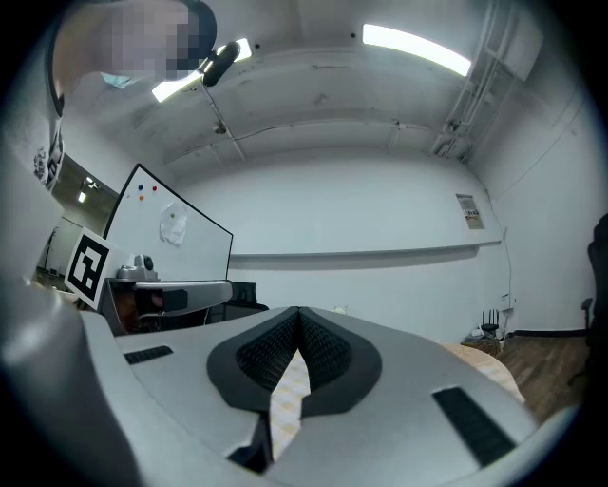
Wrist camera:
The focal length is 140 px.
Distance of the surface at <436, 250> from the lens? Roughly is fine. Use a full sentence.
In this image, the depth of the surface at <436, 250> is roughly 1.30 m.

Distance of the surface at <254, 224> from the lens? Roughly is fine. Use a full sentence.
In this image, the depth of the surface at <254, 224> is roughly 1.61 m.

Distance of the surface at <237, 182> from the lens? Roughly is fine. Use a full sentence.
In this image, the depth of the surface at <237, 182> is roughly 1.91 m.

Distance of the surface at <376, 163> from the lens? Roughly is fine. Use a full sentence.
In this image, the depth of the surface at <376, 163> is roughly 1.66 m.

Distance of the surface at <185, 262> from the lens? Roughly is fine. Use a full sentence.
In this image, the depth of the surface at <185, 262> is roughly 0.89 m.

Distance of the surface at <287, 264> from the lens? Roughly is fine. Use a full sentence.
In this image, the depth of the surface at <287, 264> is roughly 1.53 m.

